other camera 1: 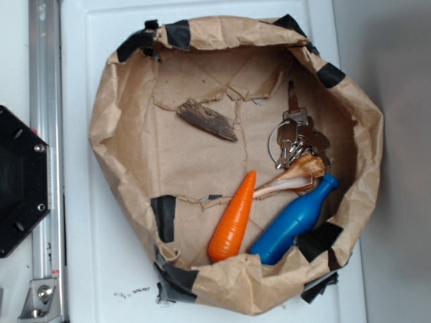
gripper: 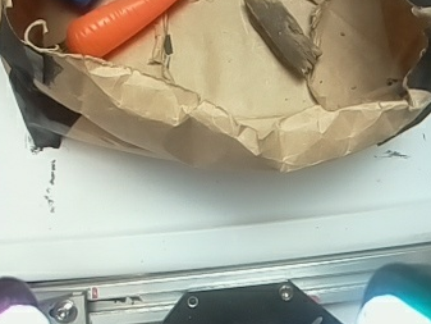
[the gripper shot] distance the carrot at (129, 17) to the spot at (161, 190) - 12 cm
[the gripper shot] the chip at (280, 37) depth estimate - 29 cm
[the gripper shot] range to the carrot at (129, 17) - 28 cm
